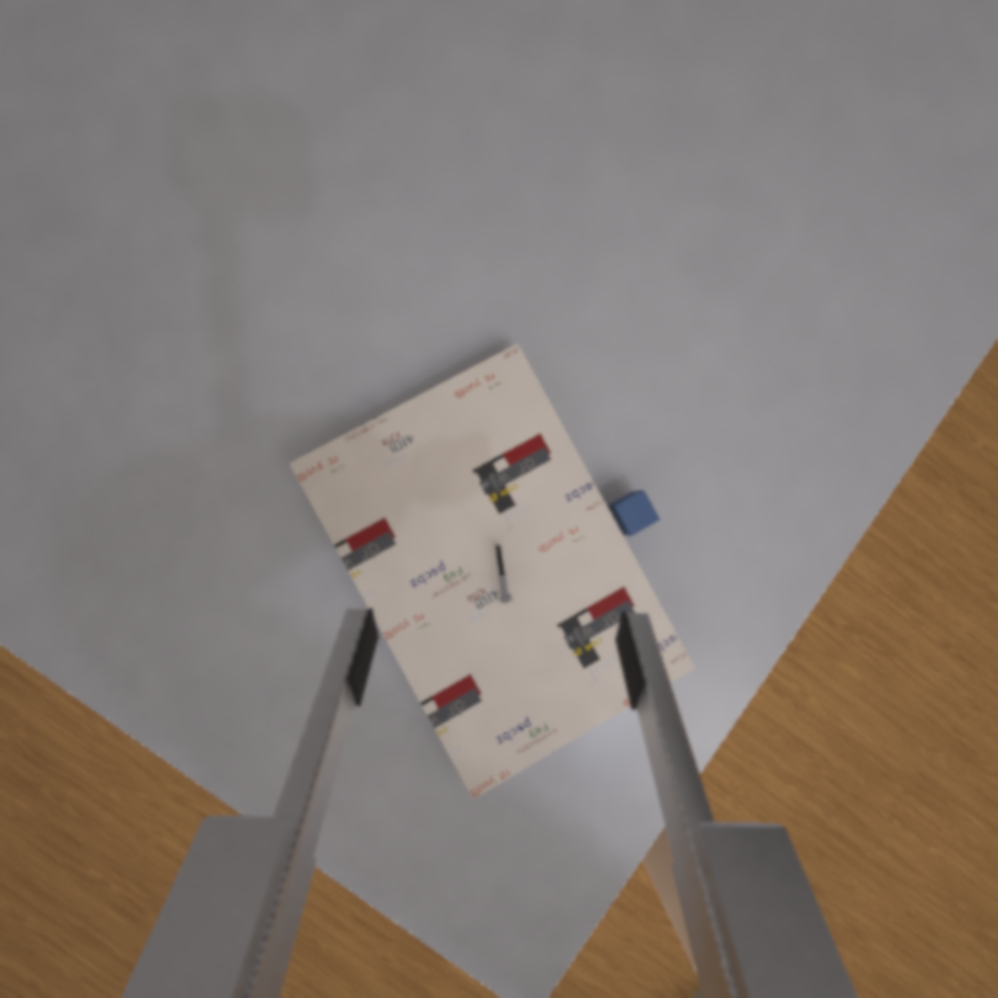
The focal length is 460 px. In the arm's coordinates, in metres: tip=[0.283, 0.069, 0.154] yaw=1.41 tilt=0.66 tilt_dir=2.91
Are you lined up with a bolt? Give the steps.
Bolt: pixel (501, 576)
Where the gripper would land if lowered vertically: (486, 571)
Error right in the image ≈ 0.008 m
Error up in the image ≈ -0.002 m
Image right, in the arm's axes = (cos(yaw), sin(yaw)) = (cos(1.41), sin(1.41)) = (0.160, 0.987)
Image up, in the arm's axes = (-sin(yaw), cos(yaw)) = (-0.987, 0.160)
Move = error right × image right + error up × image up = 0.008 × (0.160, 0.987) + (-0.002) × (-0.987, 0.160) = (0.003, 0.008) m
Goal = tip + move = (0.283, 0.069) + (0.003, 0.008) = (0.286, 0.077) m
Distance to move = √(0.003² + 0.008²) = 0.009 m
Lined up (within 0.02 m)? 0.009 < 0.02, so yes
